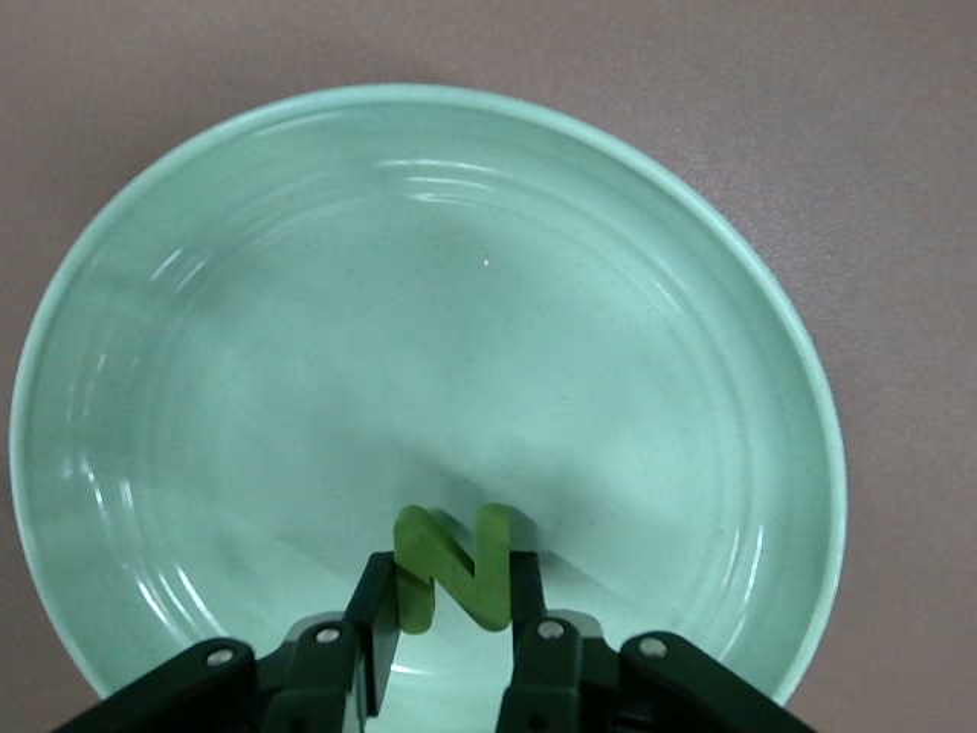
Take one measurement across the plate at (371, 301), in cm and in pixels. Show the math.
Actual size ≈ 18.3 cm
Edges: (16, 386), (830, 395)
Size in pixels = √((830 - 16)² + (395 - 386)²) = 814 px
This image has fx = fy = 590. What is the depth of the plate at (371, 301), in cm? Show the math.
Distance = focal length · actual size / size in pixels = 590 · 18.3 / 814 = 13.3 cm
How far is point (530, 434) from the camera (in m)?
0.15
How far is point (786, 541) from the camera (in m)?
0.14
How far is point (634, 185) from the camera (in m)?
0.12
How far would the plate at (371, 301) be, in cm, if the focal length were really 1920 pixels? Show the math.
Distance = focal length · actual size / size in pixels = 1920 · 18.3 / 814 = 43.2 cm
